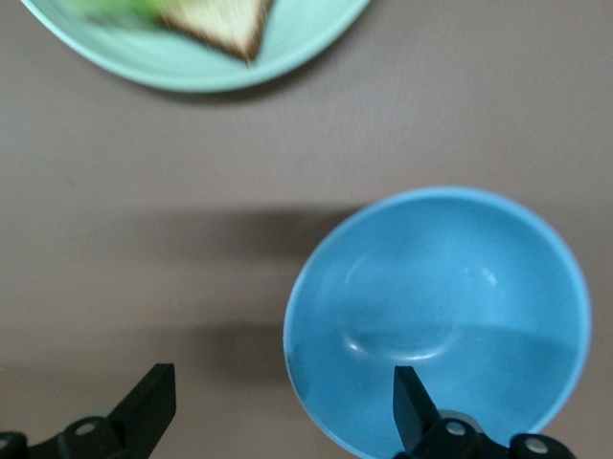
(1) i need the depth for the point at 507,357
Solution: Looks like 7.5 inches.
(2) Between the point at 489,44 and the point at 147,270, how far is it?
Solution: Around 8.8 inches.
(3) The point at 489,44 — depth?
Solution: Depth: 7.5 inches.
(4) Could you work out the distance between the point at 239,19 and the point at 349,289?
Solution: Around 5.6 inches, point to point.
